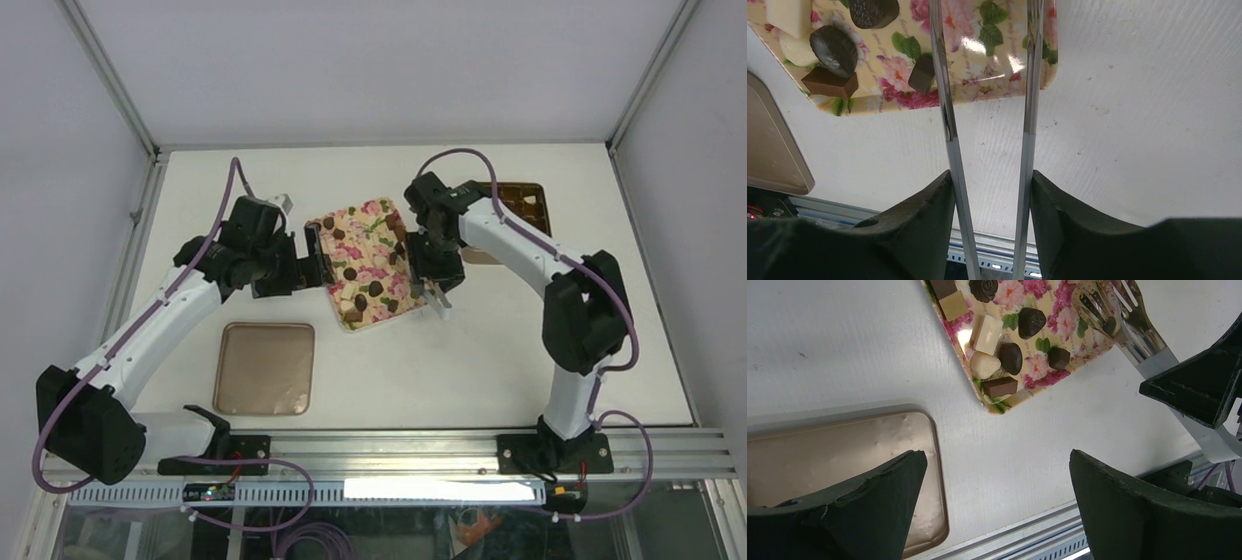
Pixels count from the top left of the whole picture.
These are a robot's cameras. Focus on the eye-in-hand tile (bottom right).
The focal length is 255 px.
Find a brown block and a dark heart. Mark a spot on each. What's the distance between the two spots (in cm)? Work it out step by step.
Brown block: pixel (1001, 387), depth ≈ 28.1 cm
Dark heart: pixel (1031, 322), depth ≈ 27.4 cm
Gap in the image plane ≈ 7.7 cm
Depth gap = 28.1 - 27.4 = 0.7 cm
Total distance = sqrt(gap in the image plane^2 + depth gap^2) = sqrt(7.7^2 + 0.7^2) = 7.7 cm
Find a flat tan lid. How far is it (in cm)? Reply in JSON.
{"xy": [835, 455], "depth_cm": 25.0}
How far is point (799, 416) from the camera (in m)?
0.230
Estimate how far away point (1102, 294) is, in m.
0.273
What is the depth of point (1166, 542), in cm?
6.3
